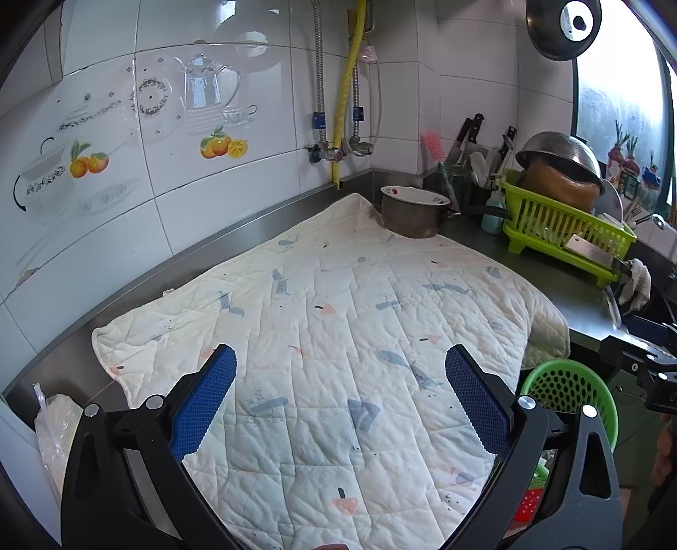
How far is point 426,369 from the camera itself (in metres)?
0.324

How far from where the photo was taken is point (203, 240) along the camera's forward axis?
416 millimetres

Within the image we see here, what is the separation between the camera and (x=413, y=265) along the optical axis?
529 mm

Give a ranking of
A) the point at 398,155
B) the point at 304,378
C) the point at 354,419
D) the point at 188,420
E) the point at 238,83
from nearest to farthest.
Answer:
1. the point at 188,420
2. the point at 354,419
3. the point at 304,378
4. the point at 238,83
5. the point at 398,155

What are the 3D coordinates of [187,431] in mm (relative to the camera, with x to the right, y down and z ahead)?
(-50, 51, 62)

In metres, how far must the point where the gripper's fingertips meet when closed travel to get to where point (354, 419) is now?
0.197

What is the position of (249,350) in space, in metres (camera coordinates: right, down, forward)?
(-0.136, 0.114, 0.361)

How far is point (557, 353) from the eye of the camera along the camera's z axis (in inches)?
15.54

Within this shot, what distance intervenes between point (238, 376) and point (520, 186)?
798 mm

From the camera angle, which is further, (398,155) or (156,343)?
(398,155)

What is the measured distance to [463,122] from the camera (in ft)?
2.366

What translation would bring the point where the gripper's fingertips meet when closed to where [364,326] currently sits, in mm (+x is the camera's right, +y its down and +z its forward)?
(37, 47, 266)

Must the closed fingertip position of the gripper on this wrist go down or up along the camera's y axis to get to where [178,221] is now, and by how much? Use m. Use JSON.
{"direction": "up", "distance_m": 0.123}

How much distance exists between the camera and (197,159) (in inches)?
14.06

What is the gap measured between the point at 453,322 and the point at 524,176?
0.511m

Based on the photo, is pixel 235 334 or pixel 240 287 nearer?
pixel 235 334

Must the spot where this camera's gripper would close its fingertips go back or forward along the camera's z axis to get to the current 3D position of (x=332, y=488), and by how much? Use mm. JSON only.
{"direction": "forward", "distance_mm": 71}

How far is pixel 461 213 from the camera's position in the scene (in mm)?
596

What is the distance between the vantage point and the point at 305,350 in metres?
0.362

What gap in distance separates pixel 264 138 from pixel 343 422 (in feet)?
1.641

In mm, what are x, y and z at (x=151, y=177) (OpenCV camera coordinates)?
(-288, -146, 301)

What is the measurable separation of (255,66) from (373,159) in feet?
1.624

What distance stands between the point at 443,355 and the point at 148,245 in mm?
482

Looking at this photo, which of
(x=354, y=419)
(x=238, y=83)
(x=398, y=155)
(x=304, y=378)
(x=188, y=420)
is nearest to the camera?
(x=188, y=420)

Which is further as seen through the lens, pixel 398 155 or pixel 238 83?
pixel 398 155

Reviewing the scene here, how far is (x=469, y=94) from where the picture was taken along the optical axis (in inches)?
25.55

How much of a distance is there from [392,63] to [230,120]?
50.6 centimetres
